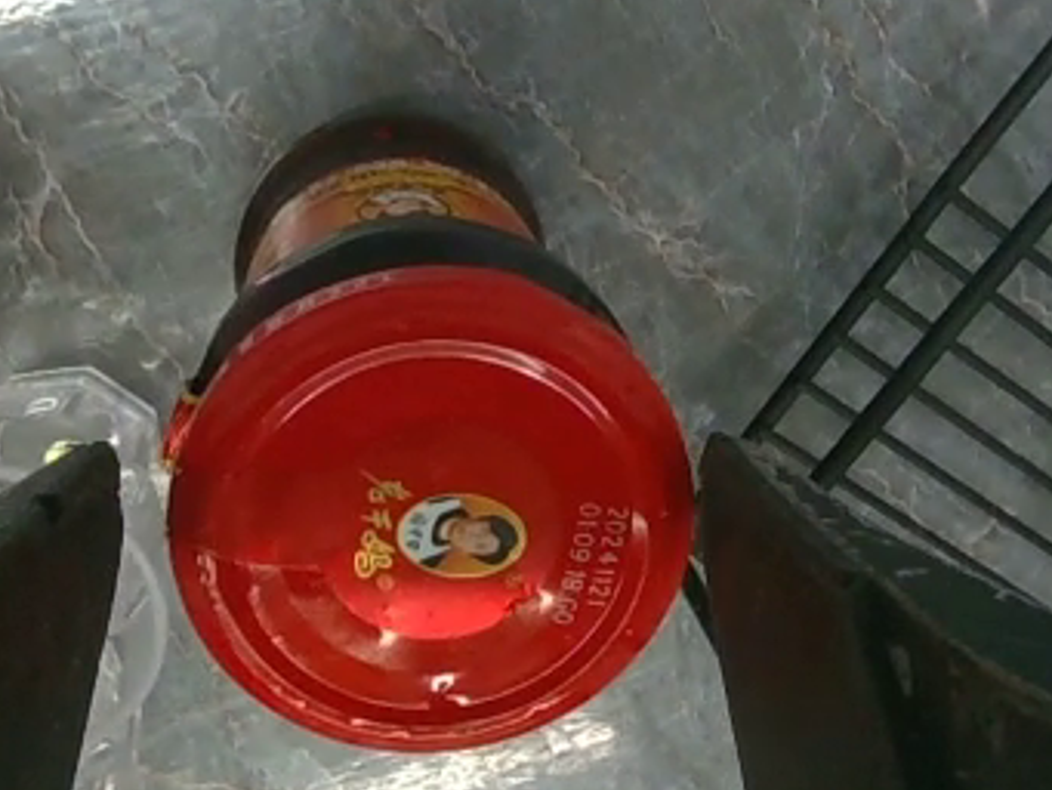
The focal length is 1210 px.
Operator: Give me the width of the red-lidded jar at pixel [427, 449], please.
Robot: About 6.4 centimetres.
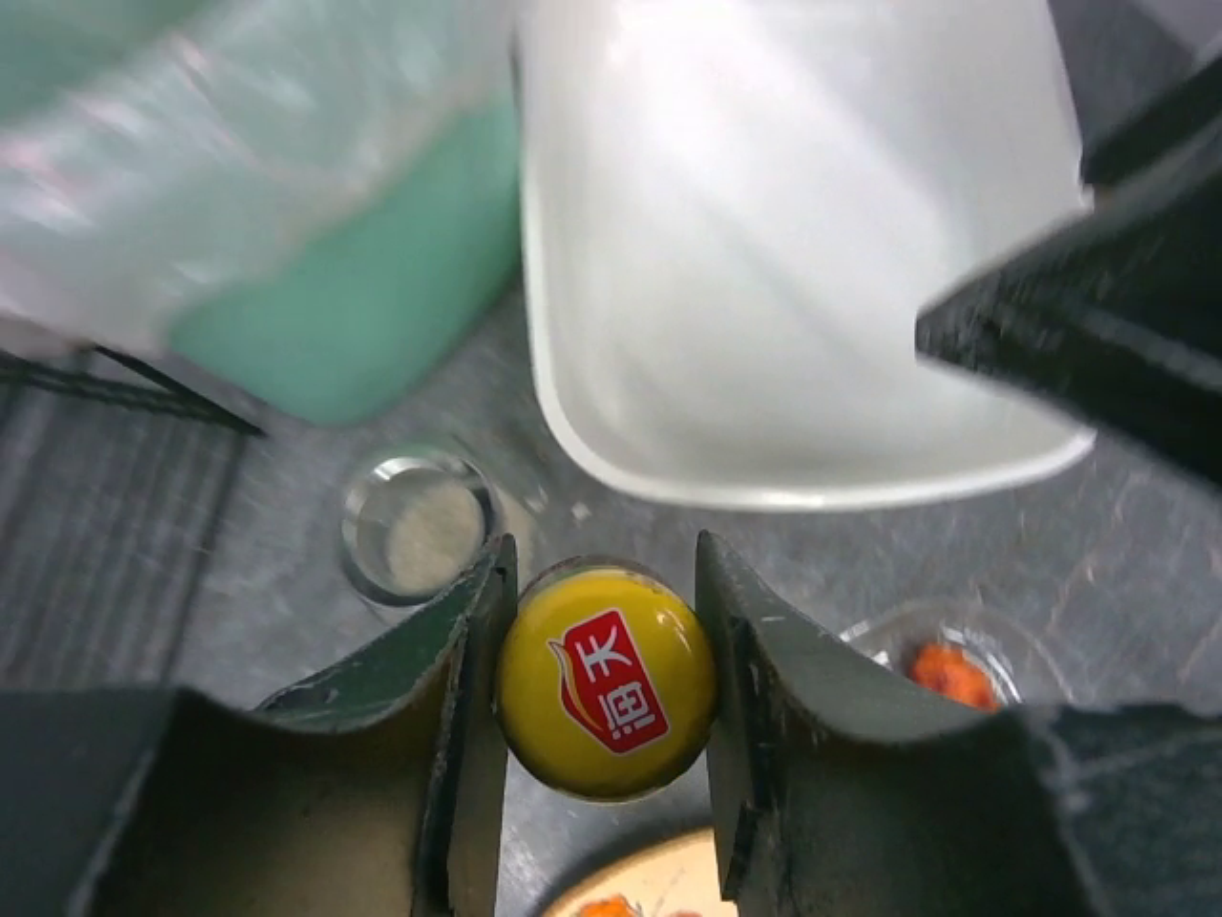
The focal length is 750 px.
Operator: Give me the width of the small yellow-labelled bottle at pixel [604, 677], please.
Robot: About 3.3 centimetres.
